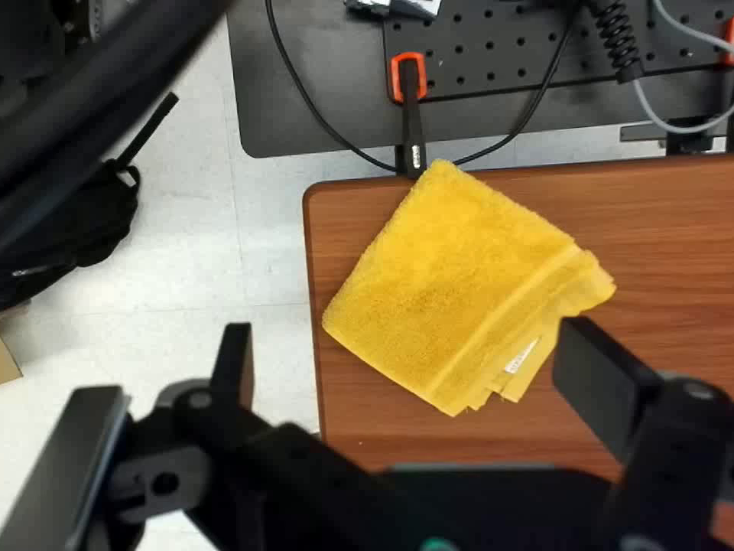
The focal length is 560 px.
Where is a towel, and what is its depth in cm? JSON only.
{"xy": [447, 282], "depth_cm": 46.1}
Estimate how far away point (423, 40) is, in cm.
50.5
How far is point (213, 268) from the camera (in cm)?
141.7
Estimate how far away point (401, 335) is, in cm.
47.6
